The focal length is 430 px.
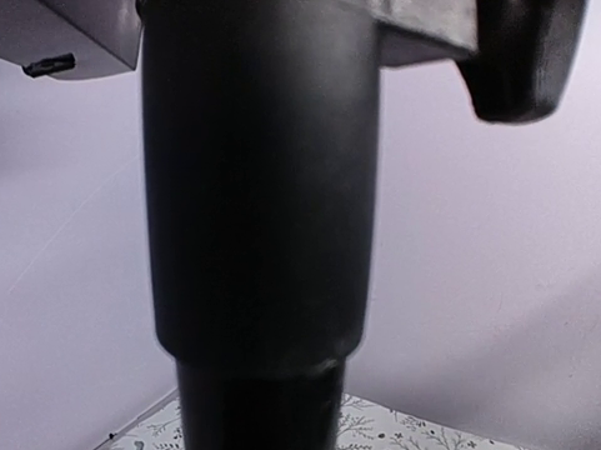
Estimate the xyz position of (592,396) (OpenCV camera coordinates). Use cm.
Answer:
(46.8, 25.9, 52.8)

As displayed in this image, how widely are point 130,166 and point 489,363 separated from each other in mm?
573

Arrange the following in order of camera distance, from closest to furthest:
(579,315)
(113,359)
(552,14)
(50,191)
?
1. (552,14)
2. (50,191)
3. (113,359)
4. (579,315)

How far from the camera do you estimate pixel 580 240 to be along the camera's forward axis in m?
0.51

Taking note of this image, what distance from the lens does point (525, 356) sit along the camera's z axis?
0.56 m

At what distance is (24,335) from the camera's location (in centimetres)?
35.0

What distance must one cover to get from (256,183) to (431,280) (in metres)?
0.60

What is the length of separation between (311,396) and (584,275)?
621 mm

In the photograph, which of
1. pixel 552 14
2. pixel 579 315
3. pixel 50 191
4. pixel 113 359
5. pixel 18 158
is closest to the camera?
pixel 552 14

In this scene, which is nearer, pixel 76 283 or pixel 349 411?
pixel 76 283

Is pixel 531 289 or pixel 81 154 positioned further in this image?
pixel 531 289

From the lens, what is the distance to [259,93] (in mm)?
36

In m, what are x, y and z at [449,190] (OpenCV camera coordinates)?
(0.207, -0.049, 0.570)

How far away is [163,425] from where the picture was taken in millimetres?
515

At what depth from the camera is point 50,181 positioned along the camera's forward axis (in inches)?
14.11

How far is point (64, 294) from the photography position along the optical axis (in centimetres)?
39.5

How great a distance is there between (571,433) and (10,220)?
0.82 meters

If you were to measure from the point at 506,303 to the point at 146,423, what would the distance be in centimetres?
53.7

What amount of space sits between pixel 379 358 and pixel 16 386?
0.52 m

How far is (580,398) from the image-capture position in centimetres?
53.7

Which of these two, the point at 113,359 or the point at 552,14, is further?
the point at 113,359

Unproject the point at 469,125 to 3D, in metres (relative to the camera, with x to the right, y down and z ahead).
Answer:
(0.231, -0.135, 0.542)

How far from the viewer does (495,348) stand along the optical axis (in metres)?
0.58
